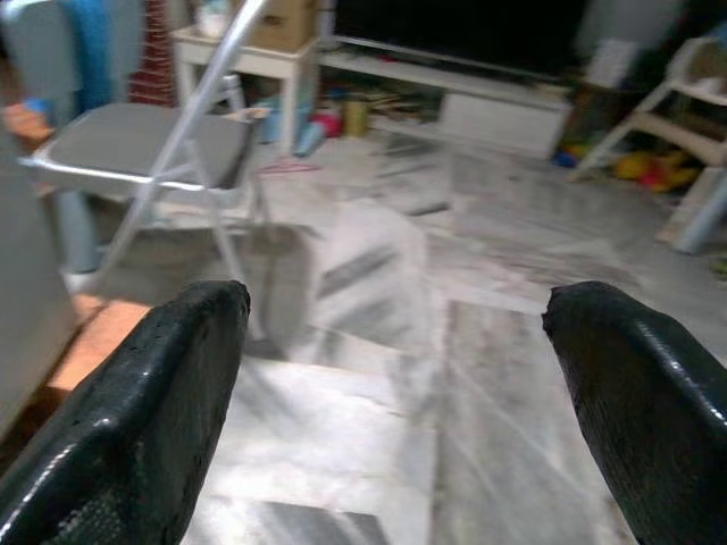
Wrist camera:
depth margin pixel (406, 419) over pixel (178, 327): 934 millimetres.
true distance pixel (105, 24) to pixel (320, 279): 788 millimetres.
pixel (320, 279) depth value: 1329 millimetres.
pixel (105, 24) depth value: 973 millimetres.
